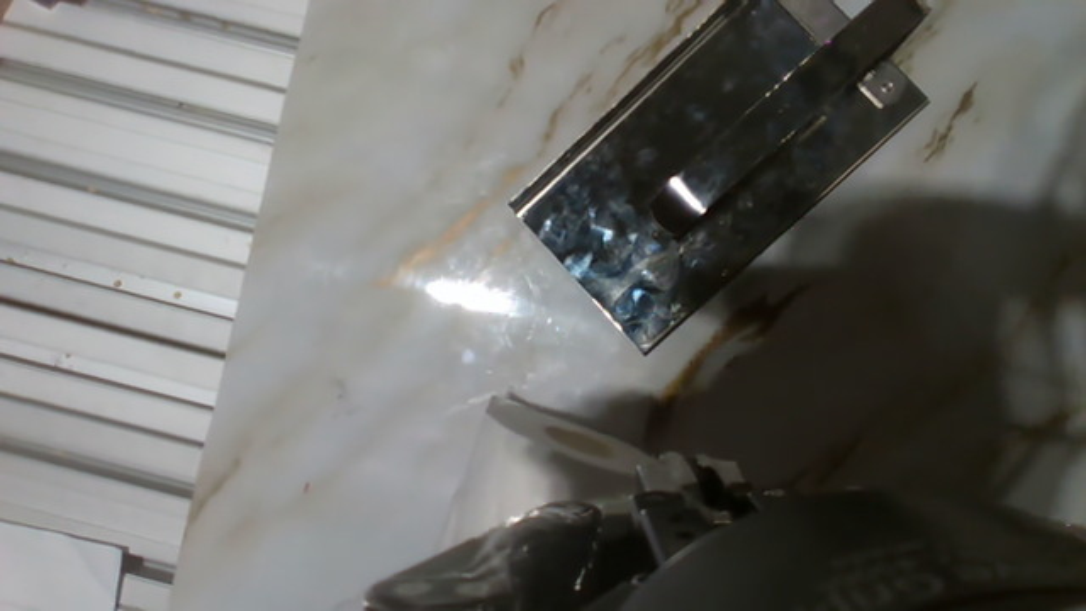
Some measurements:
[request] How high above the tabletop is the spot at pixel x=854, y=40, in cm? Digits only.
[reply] 8.2
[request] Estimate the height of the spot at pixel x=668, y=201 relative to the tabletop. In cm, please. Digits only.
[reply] 8.4
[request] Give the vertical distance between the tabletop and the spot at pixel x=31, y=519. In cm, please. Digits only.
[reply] 0.0
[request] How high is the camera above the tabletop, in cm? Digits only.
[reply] 38.2
